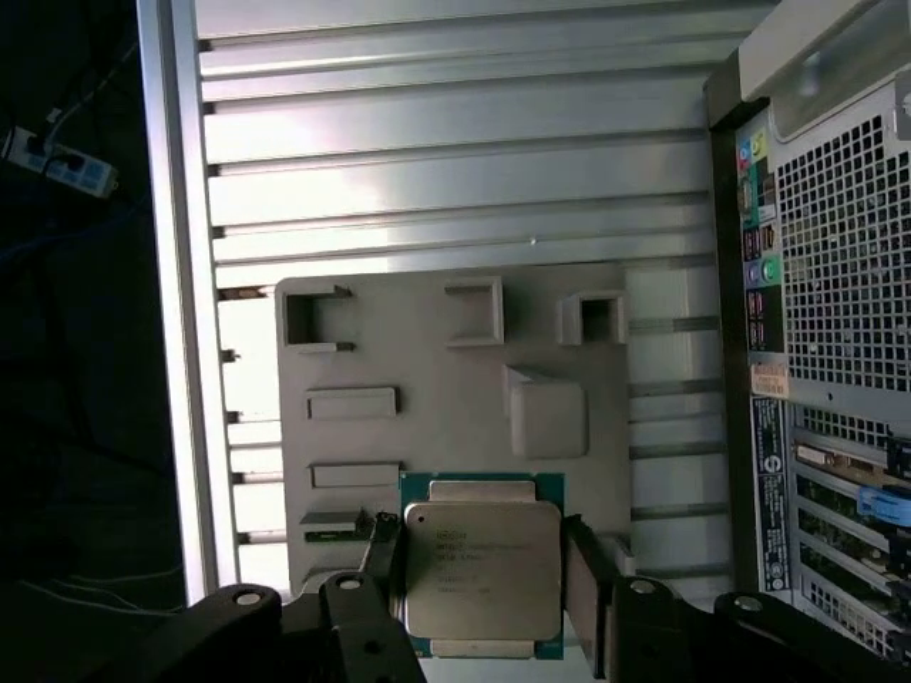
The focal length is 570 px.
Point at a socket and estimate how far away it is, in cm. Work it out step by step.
Pixel: (93, 178)
Edge pixels: (52, 180), (66, 147)
Apparent size = sqrt((66 - 52)**2 + (180 - 147)**2) = 36 px
True size ~ 7.6 cm
Depth = focal length * true size / apparent size = 570 * 7.6 / 36 = 120.3 cm
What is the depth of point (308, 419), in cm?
34.3
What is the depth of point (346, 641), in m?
0.090
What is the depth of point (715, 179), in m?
0.333
